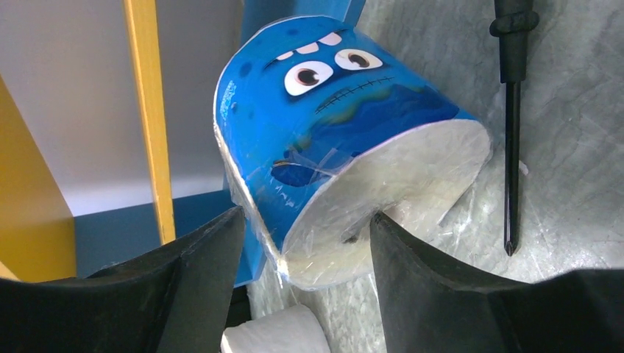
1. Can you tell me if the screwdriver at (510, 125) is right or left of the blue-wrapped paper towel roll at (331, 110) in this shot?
right
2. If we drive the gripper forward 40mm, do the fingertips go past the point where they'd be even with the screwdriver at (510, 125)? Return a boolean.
True
